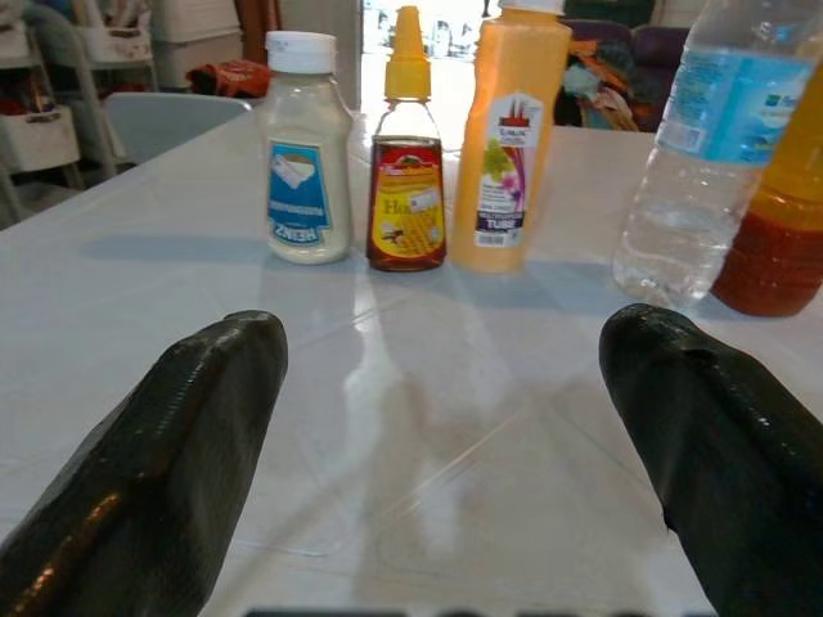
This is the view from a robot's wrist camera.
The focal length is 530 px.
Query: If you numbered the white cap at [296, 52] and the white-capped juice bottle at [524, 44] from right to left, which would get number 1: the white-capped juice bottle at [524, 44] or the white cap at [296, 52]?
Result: the white-capped juice bottle
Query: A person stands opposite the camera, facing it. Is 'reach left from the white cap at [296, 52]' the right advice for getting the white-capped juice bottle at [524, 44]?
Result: yes
